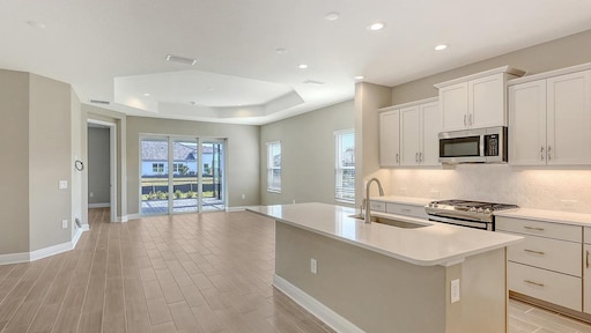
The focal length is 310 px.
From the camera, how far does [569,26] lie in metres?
3.20

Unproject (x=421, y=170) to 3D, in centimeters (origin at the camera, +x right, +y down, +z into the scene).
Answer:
(190, 6, 491)

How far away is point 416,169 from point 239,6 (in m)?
3.60

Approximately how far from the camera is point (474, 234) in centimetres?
228

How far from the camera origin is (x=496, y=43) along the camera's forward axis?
3.57 metres

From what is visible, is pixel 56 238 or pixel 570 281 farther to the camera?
pixel 56 238

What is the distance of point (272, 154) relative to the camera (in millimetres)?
9367

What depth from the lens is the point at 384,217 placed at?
2925 mm

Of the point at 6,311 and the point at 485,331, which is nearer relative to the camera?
the point at 485,331

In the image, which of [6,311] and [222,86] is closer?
[6,311]

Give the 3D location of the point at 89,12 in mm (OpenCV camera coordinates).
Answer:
(-1756, -1313, 2542)

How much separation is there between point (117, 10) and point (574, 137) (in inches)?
171

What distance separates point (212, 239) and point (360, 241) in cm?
415

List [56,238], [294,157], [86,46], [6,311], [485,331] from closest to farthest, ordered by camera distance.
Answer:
[485,331], [6,311], [86,46], [56,238], [294,157]

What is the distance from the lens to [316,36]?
3.22 meters

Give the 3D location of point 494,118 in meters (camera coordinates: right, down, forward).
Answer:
(2.24, -0.55, 3.70)

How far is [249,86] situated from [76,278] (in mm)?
4251

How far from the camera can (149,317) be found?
2760 millimetres

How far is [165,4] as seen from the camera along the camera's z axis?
2473 millimetres

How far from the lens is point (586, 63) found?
3.26 meters

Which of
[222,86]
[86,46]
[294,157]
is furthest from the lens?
[294,157]

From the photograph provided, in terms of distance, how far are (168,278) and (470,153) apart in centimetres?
392

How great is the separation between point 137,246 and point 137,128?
3899mm
